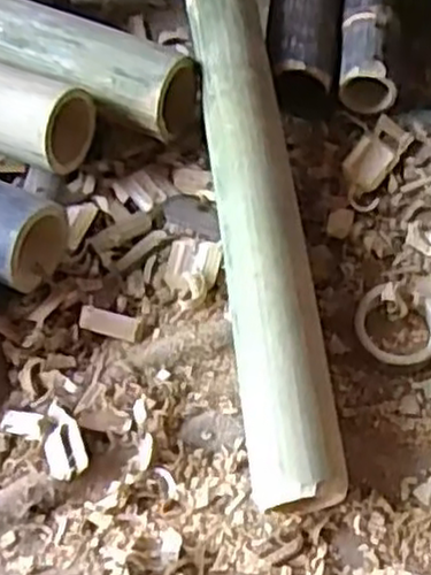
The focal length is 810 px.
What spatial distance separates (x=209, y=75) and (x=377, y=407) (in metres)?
0.309

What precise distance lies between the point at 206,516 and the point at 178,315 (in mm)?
168

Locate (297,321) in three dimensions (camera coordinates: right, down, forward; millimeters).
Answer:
(59, 25, 585)

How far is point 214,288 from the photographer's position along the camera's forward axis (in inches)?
26.56

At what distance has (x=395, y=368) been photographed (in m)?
0.634

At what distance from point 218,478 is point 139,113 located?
0.315 m

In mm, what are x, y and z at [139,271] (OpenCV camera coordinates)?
(-62, -12, 692)

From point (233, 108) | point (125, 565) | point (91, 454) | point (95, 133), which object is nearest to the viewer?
point (125, 565)

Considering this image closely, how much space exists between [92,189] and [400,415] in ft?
1.107

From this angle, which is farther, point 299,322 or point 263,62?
point 263,62

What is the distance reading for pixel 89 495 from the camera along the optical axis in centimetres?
60.0

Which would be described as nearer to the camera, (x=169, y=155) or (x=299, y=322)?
(x=299, y=322)

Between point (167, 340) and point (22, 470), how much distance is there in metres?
0.148

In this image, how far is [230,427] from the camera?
62.1 cm

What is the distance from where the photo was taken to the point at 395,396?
0.622m

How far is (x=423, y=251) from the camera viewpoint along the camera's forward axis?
67.6 cm

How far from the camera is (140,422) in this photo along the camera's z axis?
2.026 ft

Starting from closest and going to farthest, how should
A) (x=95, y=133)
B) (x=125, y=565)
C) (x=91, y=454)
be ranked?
(x=125, y=565) < (x=91, y=454) < (x=95, y=133)

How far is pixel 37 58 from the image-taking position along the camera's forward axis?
0.730m

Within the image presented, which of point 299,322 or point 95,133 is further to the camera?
point 95,133

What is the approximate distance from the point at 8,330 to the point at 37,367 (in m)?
0.044

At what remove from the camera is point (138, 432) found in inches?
24.16

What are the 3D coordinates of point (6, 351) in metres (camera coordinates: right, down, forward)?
(-0.164, 0.051, 0.660)
